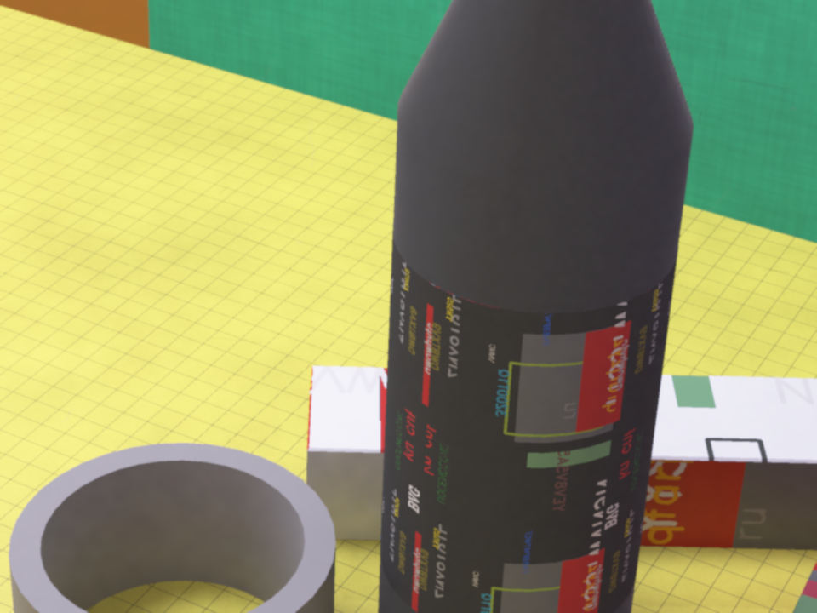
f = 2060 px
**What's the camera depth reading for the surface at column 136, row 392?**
Maybe 736 millimetres.

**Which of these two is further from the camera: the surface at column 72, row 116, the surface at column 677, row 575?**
The surface at column 72, row 116 is the more distant one.

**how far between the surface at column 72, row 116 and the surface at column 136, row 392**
About 214 millimetres apart.

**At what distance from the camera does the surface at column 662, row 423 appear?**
I'd say 670 millimetres.

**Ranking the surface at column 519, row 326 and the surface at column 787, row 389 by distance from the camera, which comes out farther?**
The surface at column 787, row 389 sits farther back.

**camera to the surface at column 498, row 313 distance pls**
I'd say 518 millimetres.

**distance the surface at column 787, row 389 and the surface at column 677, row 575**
It comes to 75 millimetres.

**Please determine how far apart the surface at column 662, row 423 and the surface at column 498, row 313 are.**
About 167 millimetres, straight-line.

